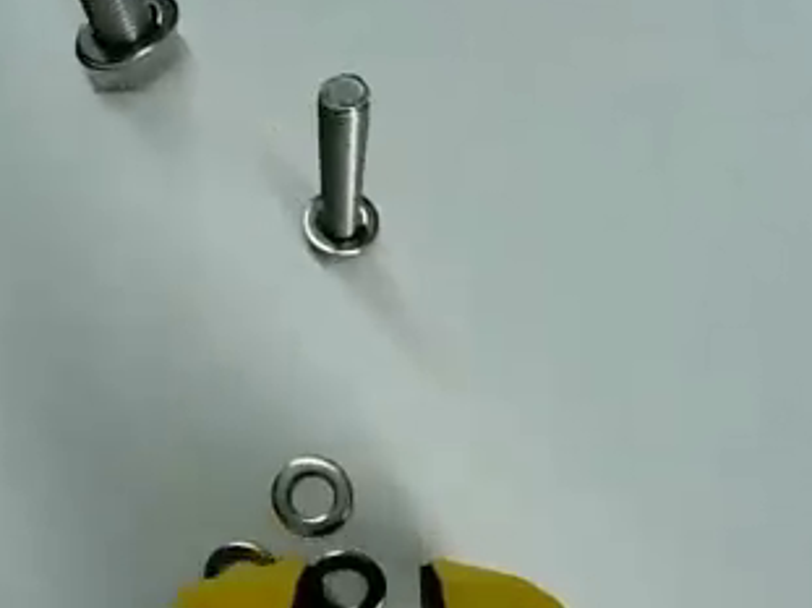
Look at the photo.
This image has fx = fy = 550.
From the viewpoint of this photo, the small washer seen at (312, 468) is 131 millimeters away.
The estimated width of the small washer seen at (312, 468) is 19 millimeters.
